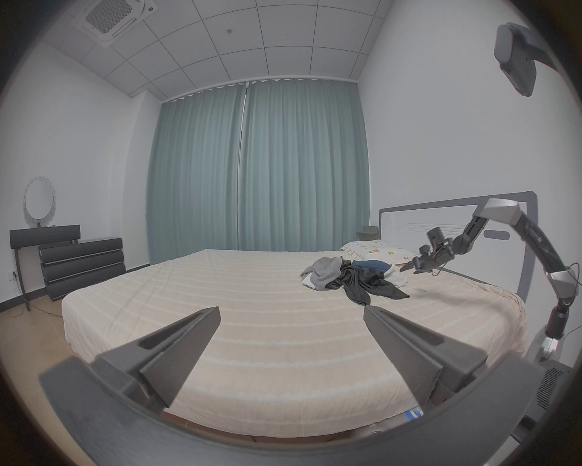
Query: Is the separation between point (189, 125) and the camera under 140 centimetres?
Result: No.
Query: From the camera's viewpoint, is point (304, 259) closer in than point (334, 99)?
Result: Yes.
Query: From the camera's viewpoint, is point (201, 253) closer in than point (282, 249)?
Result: Yes.
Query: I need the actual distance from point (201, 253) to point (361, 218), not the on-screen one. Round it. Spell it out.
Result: One hundred ninety-one centimetres.
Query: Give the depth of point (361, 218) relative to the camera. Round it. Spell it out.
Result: One hundred ninety-one centimetres.
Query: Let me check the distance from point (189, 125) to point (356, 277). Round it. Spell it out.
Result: Two hundred eighty-five centimetres.
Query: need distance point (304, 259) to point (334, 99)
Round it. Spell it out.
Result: Two hundred twenty-five centimetres.
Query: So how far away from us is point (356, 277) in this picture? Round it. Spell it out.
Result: Sixty-nine centimetres.
